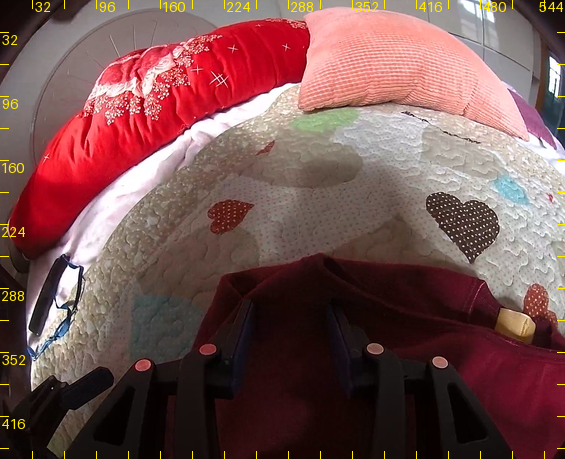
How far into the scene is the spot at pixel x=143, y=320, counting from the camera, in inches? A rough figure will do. The depth is 6 in.
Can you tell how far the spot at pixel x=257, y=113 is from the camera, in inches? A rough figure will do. Roughly 14 in from the viewpoint.
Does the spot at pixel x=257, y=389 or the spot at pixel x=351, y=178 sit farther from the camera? The spot at pixel x=351, y=178, I'd say.
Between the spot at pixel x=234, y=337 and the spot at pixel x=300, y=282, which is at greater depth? Farther: the spot at pixel x=300, y=282
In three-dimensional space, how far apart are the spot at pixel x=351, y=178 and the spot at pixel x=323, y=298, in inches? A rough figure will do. About 5 in, straight-line.
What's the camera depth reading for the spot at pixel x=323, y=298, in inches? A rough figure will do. The depth is 4 in.
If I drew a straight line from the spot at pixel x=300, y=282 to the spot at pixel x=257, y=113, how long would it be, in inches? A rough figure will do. Looks like 14 in.
